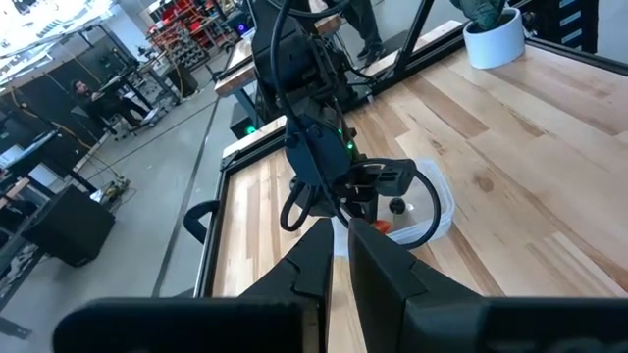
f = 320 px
depth check: the spot at [104, 35] vs the spot at [161, 189], which is farther
Reply in plain English. -> The more distant is the spot at [104, 35].
depth check: the spot at [149, 314] vs the spot at [175, 119], which is farther
Reply in plain English. -> The more distant is the spot at [175, 119].
depth check: the spot at [324, 273] vs the spot at [170, 219], which is farther
Reply in plain English. -> The more distant is the spot at [170, 219].
Quick one: depth of the spot at [163, 164] in meters? Reply in plain English. -> Looks like 4.10 m.
what's the real distance the spot at [163, 164] to the spot at [175, 119]
Measure in meters. Reply in plain English. -> The distance is about 1.47 m.
I want to know how far the spot at [161, 189] is from the spot at [104, 35]. Measure in meters. Reply in plain English. -> Around 3.33 m.
